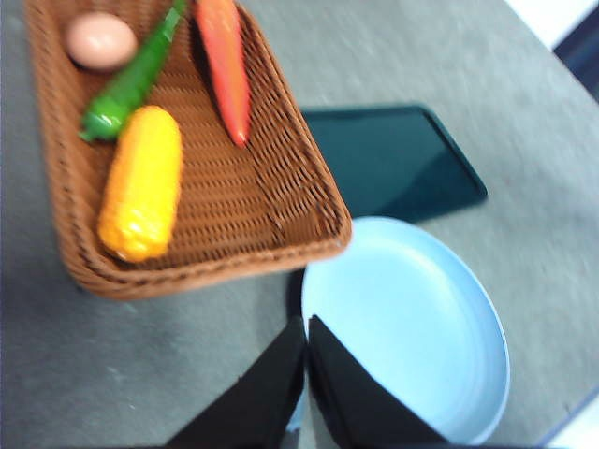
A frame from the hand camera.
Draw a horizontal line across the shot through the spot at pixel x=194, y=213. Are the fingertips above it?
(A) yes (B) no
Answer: B
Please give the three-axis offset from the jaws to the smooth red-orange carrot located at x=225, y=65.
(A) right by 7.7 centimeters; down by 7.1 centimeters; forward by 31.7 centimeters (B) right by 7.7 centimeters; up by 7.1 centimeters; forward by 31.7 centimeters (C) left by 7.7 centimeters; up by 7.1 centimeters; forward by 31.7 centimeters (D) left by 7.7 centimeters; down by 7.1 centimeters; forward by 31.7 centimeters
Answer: C
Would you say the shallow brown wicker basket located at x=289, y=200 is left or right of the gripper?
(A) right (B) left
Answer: B
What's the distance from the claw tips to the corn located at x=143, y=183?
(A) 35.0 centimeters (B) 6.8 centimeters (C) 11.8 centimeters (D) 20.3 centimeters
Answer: D
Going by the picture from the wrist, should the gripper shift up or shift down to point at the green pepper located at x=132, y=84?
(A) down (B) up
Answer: B
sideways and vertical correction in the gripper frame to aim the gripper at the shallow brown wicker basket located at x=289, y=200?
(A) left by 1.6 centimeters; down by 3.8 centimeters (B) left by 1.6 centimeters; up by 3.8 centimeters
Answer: A
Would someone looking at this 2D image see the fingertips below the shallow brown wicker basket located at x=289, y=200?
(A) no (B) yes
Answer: B
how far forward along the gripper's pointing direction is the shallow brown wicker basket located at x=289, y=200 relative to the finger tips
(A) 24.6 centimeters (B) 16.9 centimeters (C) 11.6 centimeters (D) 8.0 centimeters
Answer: A
